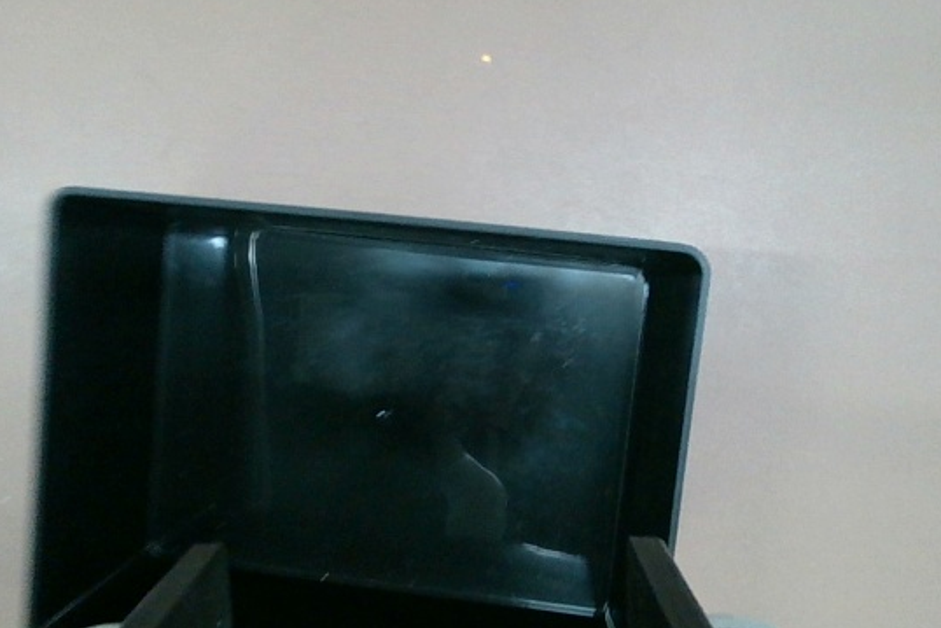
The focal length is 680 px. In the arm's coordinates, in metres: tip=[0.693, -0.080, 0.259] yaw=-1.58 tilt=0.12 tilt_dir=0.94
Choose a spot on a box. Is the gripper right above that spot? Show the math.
Box: pixel (436, 410)
Spot straight below the gripper: (491, 383)
Gap right in the image ≈ -0.035 m
Gap up in the image ≈ -0.016 m
Image right, in the arm's axes = (cos(yaw), sin(yaw)) = (cos(-1.58), sin(-1.58)) = (-0.009, -1.000)
Image up, in the arm's axes = (-sin(yaw), cos(yaw)) = (1.000, -0.009)
Move = gap right * image right + gap up * image up = -0.035 * (-0.009, -1.000) + (-0.016) * (1.000, -0.009) = (-0.016, 0.035) m
New position = tip + move = (0.693, -0.080) + (-0.016, 0.035) = (0.677, -0.045) m
Length of the move = sqrt((-0.016)^2 + 0.035^2) = 0.038 m
Lined up (within 0.02 m)? 0.038 >= 0.02, so no
